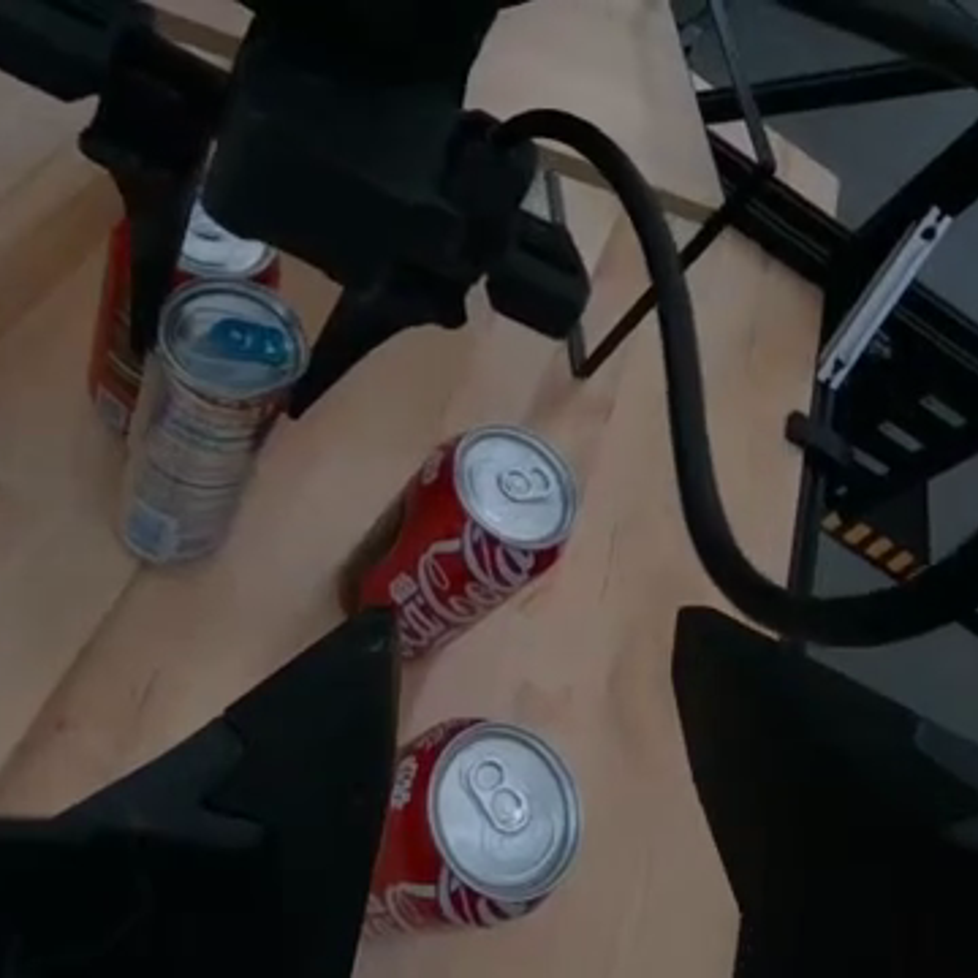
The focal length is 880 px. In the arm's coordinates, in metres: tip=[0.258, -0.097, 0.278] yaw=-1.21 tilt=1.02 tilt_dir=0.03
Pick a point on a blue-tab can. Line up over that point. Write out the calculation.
Blue-tab can: pixel (207, 408)
Spot straight below the gripper: (129, 929)
Offset right in the picture ≈ -0.026 m (measured in the arm's xy plane; from this camera angle, the point appears right of the landing spot)
Offset up in the picture ≈ 0.139 m
Picture right, in the arm's axes = (cos(yaw), sin(yaw)) = (cos(-1.21), sin(-1.21)) = (0.353, -0.936)
Picture up, in the arm's axes = (-sin(yaw), cos(yaw)) = (0.936, 0.353)
Move = offset right × picture right + offset up × picture up = -0.026 × (0.353, -0.936) + 0.139 × (0.936, 0.353) = (0.121, 0.073) m
Goal = tip + move = (0.258, -0.097) + (0.121, 0.073) = (0.379, -0.024) m
Distance to move = √(0.121² + 0.073²) = 0.141 m
Already lined up (within 0.02 m)? 0.141 ≥ 0.02, so no
